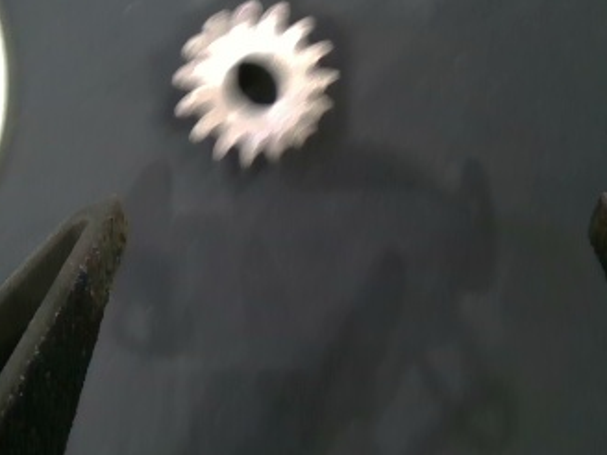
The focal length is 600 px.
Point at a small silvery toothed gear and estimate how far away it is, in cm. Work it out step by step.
Location: (263, 95)
Edges: (196, 36), (315, 127)
Size in the image = √((315 - 196)² + (127 - 36)²) = 150 px
True size ≈ 4.3 cm
Depth = focal length · true size / size in the image = 600 · 4.3 / 150 = 17.2 cm
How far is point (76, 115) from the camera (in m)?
0.191
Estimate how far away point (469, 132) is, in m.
0.198
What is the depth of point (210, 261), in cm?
20.7
